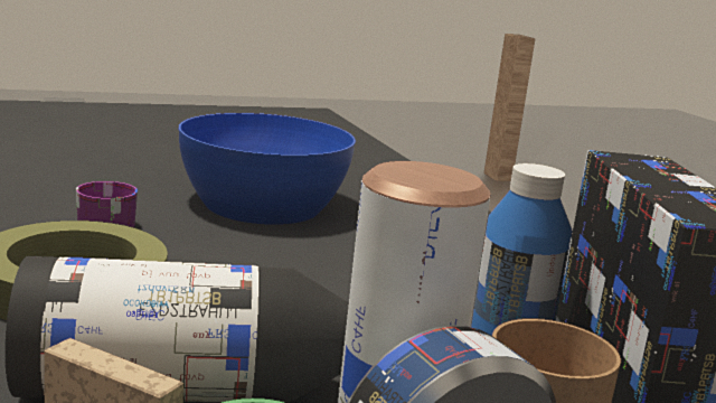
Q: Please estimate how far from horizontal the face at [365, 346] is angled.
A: about 90 degrees
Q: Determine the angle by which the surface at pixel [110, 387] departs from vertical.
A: about 0 degrees
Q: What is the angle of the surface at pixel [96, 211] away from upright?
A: about 2 degrees
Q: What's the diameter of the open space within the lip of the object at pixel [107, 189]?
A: about 4.1cm
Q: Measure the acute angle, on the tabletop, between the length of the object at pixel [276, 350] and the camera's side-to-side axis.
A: about 8 degrees
